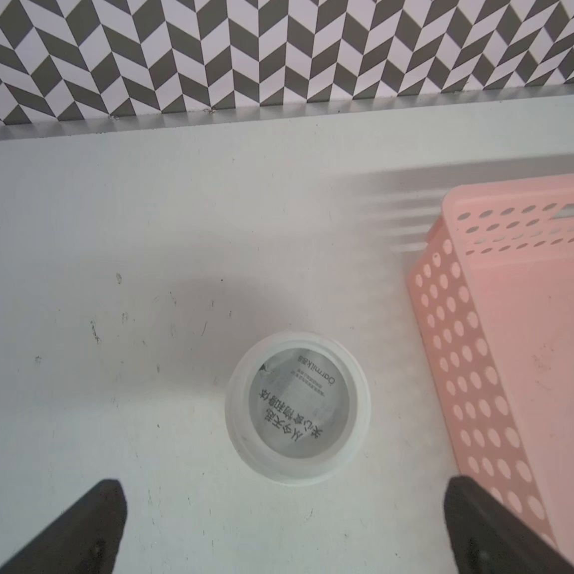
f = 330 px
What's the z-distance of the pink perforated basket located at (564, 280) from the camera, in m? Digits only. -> 0.279
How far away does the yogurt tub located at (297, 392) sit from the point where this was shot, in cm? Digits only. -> 17.1
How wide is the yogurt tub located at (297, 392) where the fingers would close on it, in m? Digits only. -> 0.070
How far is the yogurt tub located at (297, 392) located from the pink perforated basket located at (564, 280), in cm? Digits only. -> 26.2
